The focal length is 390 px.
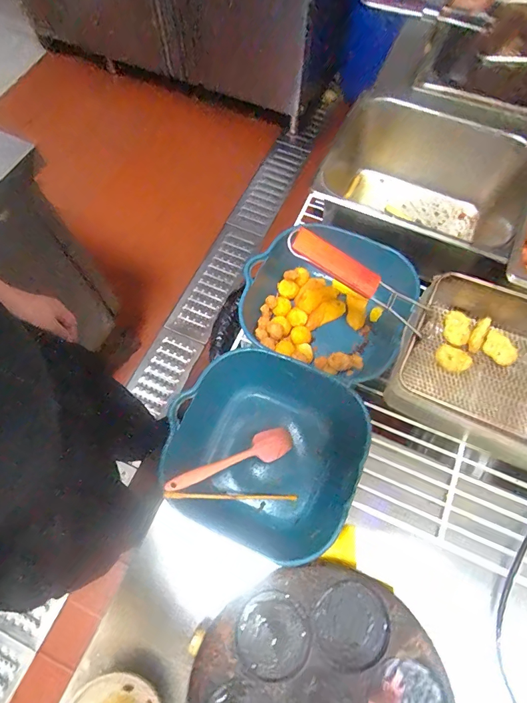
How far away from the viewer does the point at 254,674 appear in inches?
17.61

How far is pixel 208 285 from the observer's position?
163.4 cm

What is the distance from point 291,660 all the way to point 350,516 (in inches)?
7.46

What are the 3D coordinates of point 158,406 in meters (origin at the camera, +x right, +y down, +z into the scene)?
(-0.406, 0.211, 1.485)

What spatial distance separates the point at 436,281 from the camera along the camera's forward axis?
2.024 feet

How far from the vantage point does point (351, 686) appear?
17.44 inches

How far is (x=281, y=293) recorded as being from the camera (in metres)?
0.712

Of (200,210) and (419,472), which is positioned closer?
(419,472)

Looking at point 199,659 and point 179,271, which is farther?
point 179,271

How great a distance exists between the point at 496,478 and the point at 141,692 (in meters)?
0.563

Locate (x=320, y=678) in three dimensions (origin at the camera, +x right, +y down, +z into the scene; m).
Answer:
(0.066, 0.379, 0.447)

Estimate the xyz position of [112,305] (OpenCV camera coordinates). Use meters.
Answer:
(-0.485, -0.147, 1.241)

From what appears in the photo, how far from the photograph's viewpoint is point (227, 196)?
115.9 cm

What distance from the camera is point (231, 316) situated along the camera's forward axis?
1013 mm

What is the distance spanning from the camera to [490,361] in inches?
24.02

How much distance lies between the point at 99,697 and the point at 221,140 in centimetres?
116.2

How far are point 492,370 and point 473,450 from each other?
0.427 feet

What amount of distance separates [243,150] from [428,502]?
95.8 cm

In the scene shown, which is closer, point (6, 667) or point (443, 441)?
point (443, 441)

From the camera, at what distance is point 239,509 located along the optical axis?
0.565 metres

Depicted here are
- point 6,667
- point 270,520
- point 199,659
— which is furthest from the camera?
point 6,667

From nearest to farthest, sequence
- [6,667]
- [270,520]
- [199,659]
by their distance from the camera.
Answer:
[199,659], [270,520], [6,667]

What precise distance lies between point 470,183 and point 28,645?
1.957m
